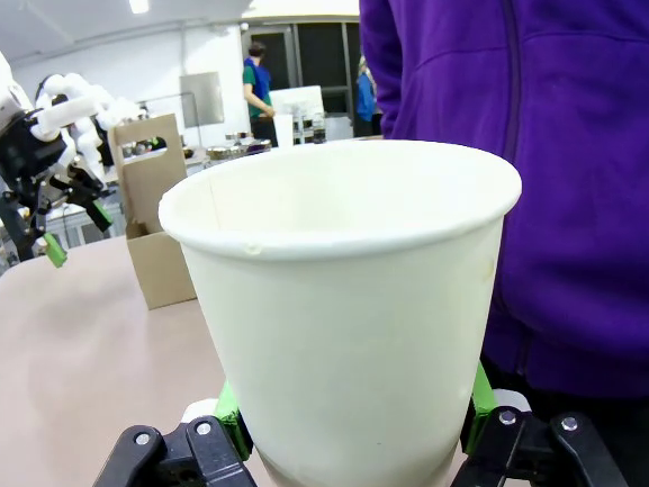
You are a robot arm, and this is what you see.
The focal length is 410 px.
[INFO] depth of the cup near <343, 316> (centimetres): 6.9
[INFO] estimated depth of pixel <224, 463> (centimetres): 8.2
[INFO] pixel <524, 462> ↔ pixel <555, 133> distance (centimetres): 18.0
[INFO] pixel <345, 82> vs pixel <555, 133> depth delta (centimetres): 607.8
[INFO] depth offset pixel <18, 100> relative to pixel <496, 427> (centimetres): 25.1
